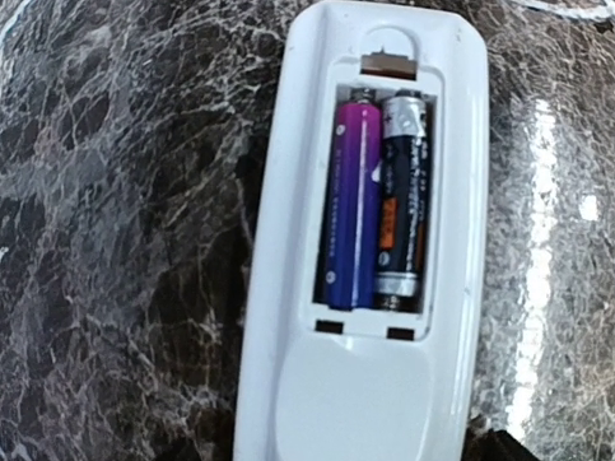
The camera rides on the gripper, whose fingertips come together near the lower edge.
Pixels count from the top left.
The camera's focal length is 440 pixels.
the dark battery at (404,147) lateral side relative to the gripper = right
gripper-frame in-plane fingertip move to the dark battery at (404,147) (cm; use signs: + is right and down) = 1.2, -6.6
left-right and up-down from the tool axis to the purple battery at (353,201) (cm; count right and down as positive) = 0.1, -5.7
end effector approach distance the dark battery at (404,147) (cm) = 2.4
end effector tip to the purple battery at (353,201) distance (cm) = 6.0
